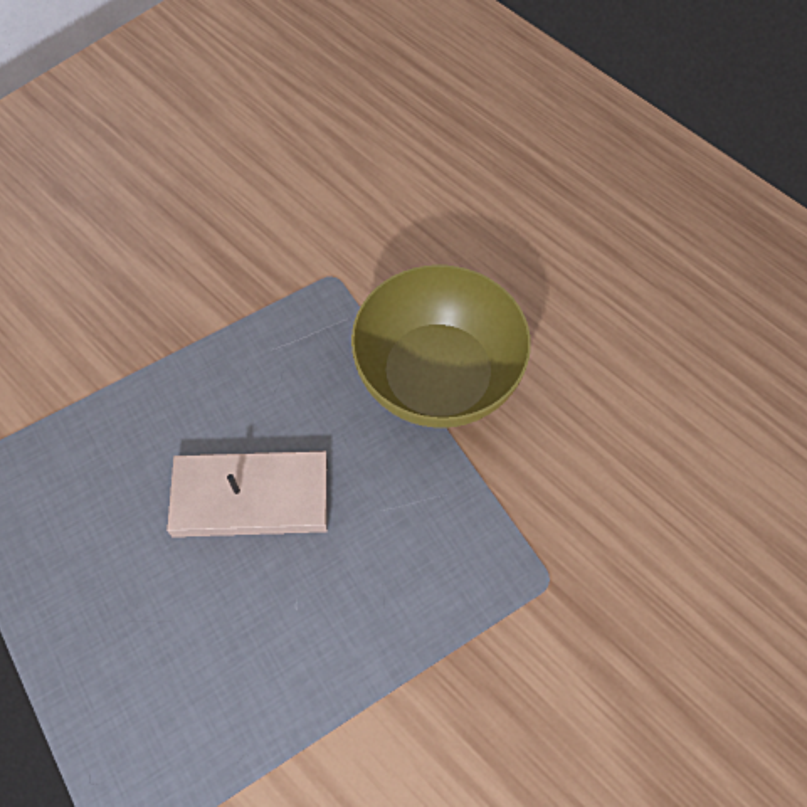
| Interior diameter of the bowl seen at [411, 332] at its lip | 109 millimeters |
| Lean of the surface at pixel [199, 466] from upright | 90° |
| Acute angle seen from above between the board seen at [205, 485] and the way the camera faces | 87° |
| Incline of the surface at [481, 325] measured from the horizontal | 49° |
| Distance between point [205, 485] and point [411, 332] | 169 millimeters |
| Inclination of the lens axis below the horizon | 64° |
